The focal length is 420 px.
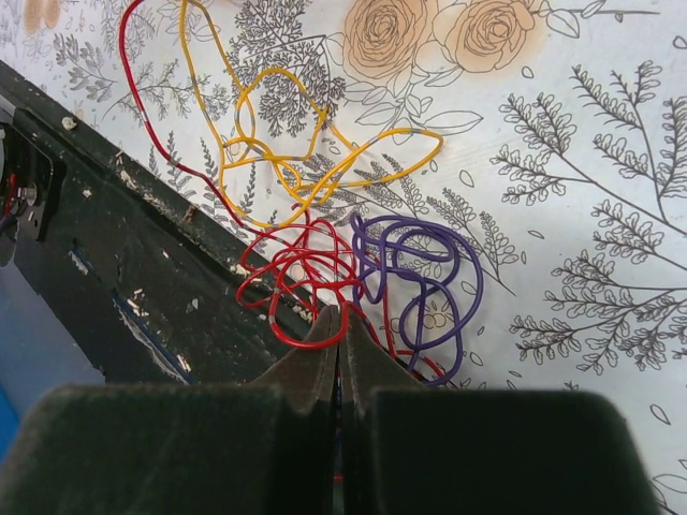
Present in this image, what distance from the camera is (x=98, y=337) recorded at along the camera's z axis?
287 millimetres

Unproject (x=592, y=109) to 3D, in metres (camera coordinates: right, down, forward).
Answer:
(0.072, -0.044, 0.121)

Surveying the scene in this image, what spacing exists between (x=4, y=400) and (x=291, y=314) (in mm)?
353

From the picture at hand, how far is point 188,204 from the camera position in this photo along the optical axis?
24.9cm

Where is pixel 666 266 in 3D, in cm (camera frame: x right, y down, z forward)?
(8.6, 0.1, 11.1)

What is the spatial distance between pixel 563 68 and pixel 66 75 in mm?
346

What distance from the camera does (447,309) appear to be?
0.146 m

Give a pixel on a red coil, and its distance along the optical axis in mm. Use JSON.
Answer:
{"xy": [306, 269], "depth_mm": 181}

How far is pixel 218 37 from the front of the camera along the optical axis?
8.46 inches

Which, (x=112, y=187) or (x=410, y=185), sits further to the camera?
(x=112, y=187)

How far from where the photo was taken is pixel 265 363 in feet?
0.664

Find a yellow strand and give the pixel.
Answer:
(288, 159)

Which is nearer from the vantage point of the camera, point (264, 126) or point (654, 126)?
point (654, 126)

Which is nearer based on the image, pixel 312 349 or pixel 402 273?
pixel 312 349

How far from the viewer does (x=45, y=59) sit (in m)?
0.338

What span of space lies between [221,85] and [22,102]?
11.50 inches

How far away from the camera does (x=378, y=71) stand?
162 mm

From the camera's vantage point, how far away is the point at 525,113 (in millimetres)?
131

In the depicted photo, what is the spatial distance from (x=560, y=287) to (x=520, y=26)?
0.083 m

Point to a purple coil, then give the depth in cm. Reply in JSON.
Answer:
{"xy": [419, 274], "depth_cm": 15.1}
